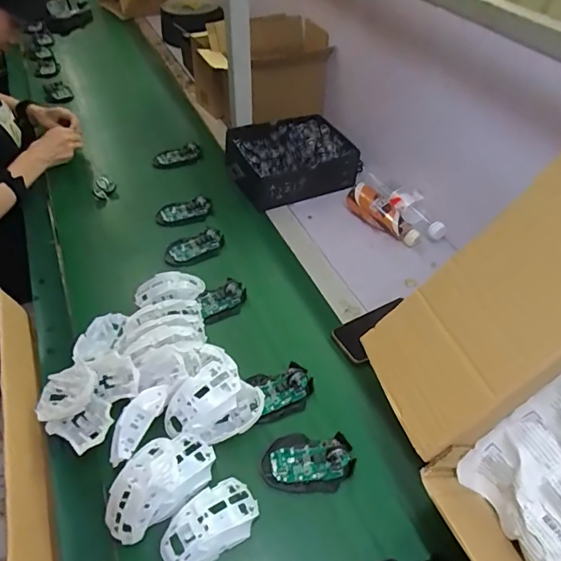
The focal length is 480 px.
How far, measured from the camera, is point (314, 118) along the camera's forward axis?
106.3cm

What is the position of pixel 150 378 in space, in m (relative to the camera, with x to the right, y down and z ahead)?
(-0.178, 0.133, 0.647)

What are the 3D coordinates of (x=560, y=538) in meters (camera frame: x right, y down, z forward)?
(0.258, 0.238, 0.438)

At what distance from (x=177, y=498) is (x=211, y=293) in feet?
1.105

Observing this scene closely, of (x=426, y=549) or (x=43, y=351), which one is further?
(x=43, y=351)

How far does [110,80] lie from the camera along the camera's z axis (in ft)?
4.402

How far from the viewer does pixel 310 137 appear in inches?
39.94

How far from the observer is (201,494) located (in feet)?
1.800

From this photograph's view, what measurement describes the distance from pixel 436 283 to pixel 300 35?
2.727 feet

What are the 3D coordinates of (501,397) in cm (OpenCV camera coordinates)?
(20.3, 10.7, 43.7)

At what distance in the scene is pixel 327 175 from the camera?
0.980 meters

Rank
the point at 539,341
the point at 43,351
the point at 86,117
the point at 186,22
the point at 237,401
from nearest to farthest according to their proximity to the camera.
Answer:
the point at 539,341, the point at 237,401, the point at 43,351, the point at 86,117, the point at 186,22

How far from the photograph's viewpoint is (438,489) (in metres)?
0.462

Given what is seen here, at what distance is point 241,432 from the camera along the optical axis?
604 millimetres

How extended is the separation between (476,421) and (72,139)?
94.4cm

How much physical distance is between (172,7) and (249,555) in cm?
155.1

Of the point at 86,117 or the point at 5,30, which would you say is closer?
the point at 5,30

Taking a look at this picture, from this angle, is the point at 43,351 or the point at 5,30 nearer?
the point at 43,351

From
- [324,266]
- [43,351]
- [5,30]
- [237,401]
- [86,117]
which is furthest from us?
[86,117]

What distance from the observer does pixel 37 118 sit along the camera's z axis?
3.770 feet

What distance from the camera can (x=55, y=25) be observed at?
0.883 m

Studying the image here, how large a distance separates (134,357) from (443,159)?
680 mm

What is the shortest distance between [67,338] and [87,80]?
0.981 m
